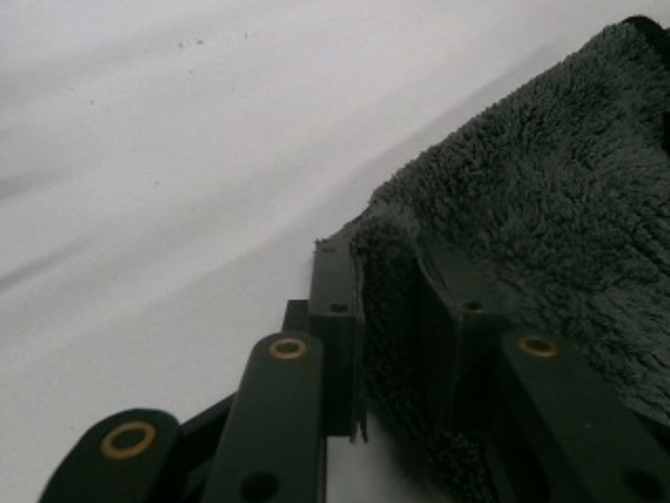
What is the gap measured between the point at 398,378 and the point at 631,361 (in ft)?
0.15

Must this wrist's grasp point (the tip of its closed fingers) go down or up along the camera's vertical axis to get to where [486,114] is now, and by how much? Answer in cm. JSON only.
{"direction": "up", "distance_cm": 4.1}

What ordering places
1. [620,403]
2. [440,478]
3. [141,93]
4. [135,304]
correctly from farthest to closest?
[141,93] > [135,304] > [440,478] > [620,403]

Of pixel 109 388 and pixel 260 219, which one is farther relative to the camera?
pixel 260 219

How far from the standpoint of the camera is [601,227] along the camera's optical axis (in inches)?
3.95

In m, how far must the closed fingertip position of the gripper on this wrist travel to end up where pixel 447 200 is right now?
0.03

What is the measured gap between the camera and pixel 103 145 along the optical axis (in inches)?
4.85

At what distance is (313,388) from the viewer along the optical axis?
0.197 ft

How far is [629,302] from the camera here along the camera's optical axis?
95 millimetres

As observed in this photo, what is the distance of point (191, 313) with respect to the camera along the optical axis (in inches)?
4.26

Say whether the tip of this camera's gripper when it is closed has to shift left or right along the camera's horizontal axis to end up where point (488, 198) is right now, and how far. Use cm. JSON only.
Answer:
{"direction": "right", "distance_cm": 2.4}

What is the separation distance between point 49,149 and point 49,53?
0.115 feet

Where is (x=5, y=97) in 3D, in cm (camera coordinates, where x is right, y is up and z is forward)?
(-9.0, 4.2, 12.4)

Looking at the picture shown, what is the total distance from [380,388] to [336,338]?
0.02 metres

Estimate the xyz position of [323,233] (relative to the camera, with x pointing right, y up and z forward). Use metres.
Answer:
(-0.003, 0.005, 0.123)

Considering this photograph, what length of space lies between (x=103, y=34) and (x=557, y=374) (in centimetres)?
15.3

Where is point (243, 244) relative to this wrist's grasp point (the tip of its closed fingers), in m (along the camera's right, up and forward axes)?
(-0.034, 0.009, 0.005)

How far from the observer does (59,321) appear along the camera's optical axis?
0.335ft

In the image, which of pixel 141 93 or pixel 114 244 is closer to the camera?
pixel 114 244

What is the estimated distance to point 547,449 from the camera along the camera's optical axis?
52 mm

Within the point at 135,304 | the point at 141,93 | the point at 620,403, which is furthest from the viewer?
the point at 141,93

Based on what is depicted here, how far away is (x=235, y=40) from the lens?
148mm

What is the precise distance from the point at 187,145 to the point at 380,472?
9.7cm

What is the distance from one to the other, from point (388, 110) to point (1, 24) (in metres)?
0.12

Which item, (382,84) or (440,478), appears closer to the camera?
(440,478)

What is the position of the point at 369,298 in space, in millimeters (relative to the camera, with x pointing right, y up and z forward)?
(7, -9, 89)

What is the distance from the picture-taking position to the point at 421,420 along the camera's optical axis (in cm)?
8.6
